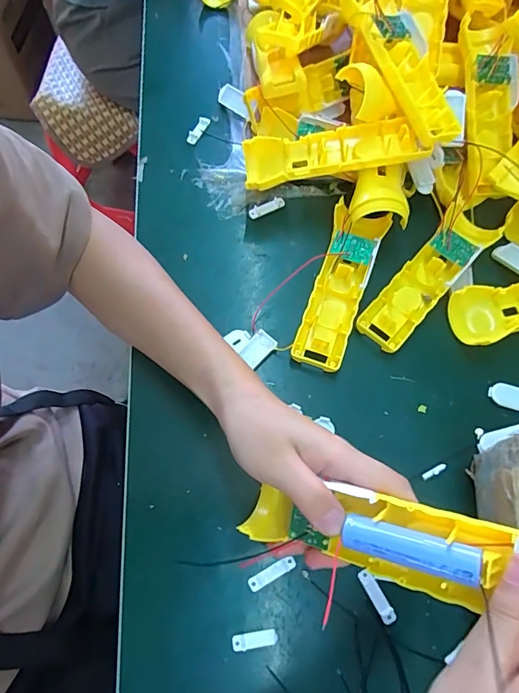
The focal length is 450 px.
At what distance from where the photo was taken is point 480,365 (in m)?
0.39

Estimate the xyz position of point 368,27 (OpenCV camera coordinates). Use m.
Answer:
(0.094, -0.277, 0.406)

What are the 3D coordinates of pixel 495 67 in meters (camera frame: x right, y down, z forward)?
(0.214, -0.253, 0.427)

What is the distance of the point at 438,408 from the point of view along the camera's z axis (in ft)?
1.25

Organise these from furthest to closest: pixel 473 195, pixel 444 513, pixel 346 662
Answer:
1. pixel 473 195
2. pixel 346 662
3. pixel 444 513

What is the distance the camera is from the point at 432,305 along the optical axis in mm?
400

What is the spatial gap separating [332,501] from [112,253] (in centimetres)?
25.1

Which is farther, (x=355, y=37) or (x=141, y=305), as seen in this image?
(x=355, y=37)

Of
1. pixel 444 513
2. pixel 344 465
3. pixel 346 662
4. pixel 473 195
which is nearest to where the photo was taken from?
pixel 444 513

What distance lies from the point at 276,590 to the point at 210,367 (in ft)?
0.56

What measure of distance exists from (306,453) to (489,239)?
0.29 metres

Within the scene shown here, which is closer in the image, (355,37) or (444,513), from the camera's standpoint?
(444,513)

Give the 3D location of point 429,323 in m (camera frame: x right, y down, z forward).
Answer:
(0.149, -0.020, 0.404)

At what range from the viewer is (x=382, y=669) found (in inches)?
12.01

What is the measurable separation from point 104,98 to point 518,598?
0.97m

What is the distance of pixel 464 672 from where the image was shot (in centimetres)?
19.3

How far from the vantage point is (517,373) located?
38.9cm

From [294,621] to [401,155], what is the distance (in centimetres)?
38.1

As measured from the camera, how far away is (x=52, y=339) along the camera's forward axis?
115.6cm

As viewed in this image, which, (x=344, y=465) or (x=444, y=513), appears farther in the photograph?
(x=344, y=465)

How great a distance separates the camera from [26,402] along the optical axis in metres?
0.43

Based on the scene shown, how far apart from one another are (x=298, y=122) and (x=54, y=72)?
0.69 m

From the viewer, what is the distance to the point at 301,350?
0.38 meters
